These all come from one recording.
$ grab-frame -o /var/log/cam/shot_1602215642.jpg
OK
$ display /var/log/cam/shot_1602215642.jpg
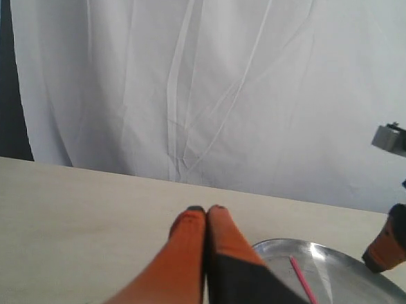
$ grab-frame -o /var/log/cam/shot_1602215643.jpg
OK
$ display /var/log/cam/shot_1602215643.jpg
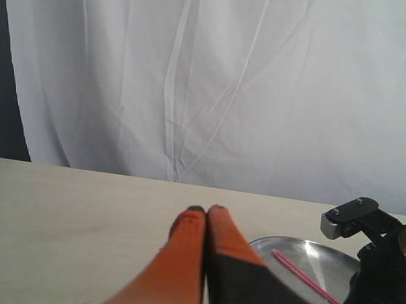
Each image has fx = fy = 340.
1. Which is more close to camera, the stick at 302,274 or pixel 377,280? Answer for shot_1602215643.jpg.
It's pixel 377,280.
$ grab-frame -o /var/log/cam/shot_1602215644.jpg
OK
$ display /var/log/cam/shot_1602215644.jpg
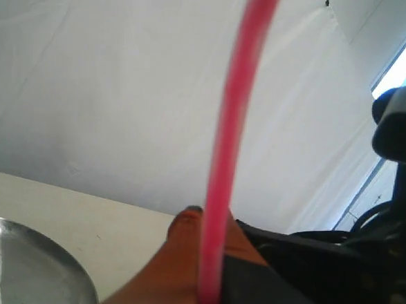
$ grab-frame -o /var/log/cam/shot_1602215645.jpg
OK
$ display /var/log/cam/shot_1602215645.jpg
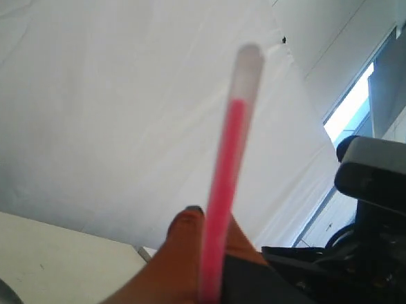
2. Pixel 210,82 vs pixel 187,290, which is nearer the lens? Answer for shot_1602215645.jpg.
Pixel 187,290 is nearer the lens.
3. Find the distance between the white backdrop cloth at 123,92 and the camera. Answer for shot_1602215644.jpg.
I'd estimate 77.0 cm.
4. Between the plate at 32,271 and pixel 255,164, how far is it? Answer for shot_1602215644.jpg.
roughly 67.7 cm
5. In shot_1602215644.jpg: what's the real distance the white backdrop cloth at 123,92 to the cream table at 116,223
Approximately 28.8 cm.
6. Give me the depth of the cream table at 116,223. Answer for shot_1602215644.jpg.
About 70.5 cm.
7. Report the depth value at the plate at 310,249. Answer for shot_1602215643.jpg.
It's roughly 49.9 cm from the lens.
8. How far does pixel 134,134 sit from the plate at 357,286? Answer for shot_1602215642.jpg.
About 52.7 cm.
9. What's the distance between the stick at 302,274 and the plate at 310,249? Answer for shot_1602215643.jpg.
My estimate is 5.3 cm.
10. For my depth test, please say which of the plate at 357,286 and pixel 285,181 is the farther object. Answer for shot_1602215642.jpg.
Pixel 285,181 is the more distant one.
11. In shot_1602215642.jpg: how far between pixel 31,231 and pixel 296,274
Close to 35.3 cm.
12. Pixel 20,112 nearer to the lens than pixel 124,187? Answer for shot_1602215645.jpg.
yes
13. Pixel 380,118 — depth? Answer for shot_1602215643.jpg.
It's 74.3 cm away.
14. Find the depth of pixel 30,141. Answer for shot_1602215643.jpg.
About 76.0 cm.
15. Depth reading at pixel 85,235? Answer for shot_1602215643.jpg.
About 48.0 cm.
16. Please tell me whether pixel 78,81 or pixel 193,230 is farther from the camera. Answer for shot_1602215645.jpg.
Looks like pixel 78,81.
